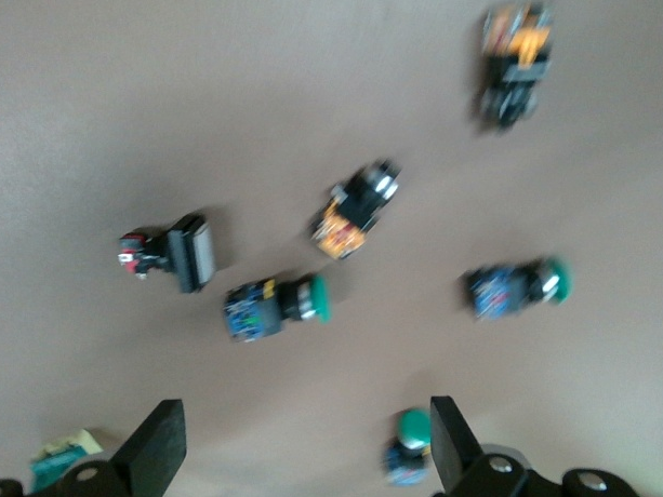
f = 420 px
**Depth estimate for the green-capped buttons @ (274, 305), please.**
31.7 centimeters

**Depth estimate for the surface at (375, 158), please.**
30.9 centimeters

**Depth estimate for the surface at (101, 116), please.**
27.7 centimeters

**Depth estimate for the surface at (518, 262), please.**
36.1 centimeters

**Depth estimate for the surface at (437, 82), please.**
29.2 centimeters

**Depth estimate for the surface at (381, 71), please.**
28.5 centimeters

